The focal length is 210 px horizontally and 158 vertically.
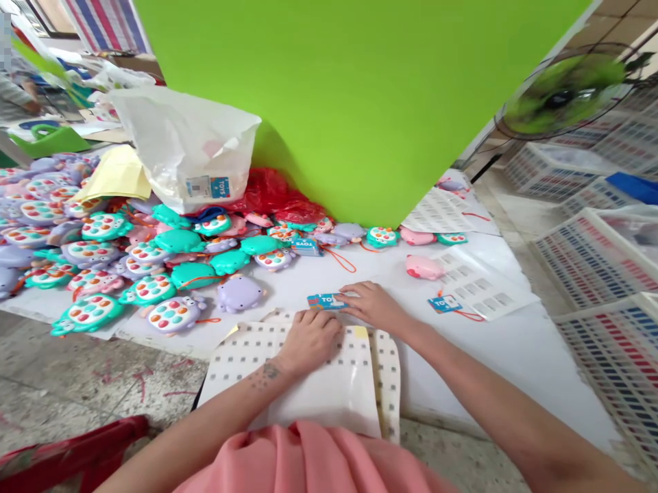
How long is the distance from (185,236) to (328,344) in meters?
0.390

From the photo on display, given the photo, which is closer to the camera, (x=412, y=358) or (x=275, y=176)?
(x=412, y=358)

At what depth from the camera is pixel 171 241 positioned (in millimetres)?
390

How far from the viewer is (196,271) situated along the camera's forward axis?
409 millimetres

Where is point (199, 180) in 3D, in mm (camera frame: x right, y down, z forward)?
(-262, -178, 396)

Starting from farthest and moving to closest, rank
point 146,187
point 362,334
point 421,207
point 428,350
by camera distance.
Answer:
point 421,207, point 146,187, point 362,334, point 428,350

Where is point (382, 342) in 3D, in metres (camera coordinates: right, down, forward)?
(0.090, 0.226, 0.397)

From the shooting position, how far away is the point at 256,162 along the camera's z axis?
47.4 cm

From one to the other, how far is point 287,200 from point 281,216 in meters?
0.062

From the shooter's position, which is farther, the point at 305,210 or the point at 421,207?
the point at 421,207

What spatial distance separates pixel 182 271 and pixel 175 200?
0.195 meters

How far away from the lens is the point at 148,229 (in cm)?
42.7

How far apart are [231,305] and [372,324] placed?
25.6cm

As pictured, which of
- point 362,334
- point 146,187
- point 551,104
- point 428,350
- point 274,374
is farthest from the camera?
point 551,104

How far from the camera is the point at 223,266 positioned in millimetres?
427

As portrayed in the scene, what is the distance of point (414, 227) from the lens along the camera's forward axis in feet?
2.030

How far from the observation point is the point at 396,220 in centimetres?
59.7

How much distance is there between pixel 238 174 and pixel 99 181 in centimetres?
30.4

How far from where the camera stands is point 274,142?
0.454 meters

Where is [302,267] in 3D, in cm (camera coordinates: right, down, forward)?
(-6.5, 6.3, 49.7)

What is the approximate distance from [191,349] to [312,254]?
33.0 centimetres

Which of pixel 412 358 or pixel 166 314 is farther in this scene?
pixel 412 358

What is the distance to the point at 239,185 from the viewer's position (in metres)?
0.475
